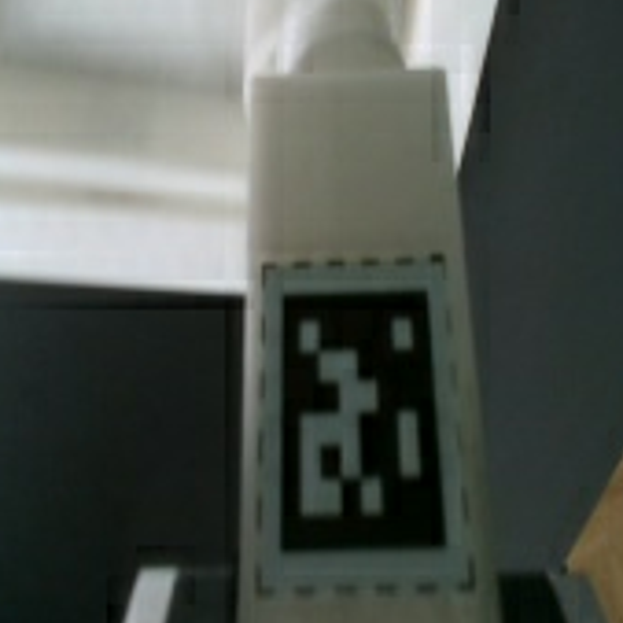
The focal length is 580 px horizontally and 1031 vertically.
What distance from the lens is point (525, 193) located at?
0.771 feet

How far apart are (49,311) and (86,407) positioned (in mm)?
39

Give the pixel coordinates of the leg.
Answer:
(363, 304)

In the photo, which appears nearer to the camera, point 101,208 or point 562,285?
point 101,208

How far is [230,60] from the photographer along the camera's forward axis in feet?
0.655

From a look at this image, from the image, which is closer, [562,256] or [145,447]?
[562,256]

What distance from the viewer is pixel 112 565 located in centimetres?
34.3

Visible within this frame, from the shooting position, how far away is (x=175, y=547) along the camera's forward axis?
13.32 inches

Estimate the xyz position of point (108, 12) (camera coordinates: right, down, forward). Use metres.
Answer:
(-0.066, -0.055, 0.190)

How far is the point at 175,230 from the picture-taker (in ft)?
0.638

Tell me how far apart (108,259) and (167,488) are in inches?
5.18

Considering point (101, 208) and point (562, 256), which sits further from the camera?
point (562, 256)

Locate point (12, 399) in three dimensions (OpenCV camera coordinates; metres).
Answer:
(-0.138, 0.023, 0.273)

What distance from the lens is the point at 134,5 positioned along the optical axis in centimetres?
19.0

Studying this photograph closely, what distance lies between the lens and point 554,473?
1.071 ft

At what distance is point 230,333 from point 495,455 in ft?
0.497

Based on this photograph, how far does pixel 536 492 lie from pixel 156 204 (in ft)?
0.796

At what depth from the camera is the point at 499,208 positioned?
0.238 m
